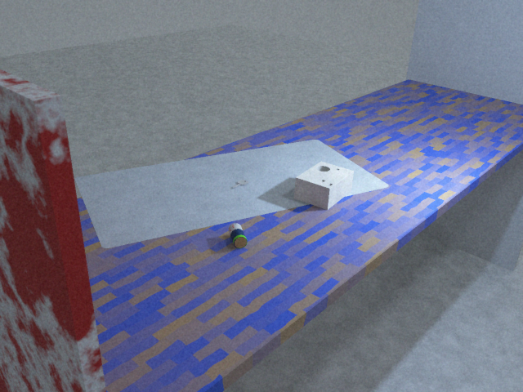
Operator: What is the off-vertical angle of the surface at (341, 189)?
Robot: 0°
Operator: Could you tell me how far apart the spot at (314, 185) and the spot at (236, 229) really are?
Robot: 22.3 centimetres
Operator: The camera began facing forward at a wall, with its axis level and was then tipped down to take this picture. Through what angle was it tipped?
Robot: 28°
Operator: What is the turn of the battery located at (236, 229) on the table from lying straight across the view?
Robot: 75°
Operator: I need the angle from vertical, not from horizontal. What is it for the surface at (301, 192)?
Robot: 0°
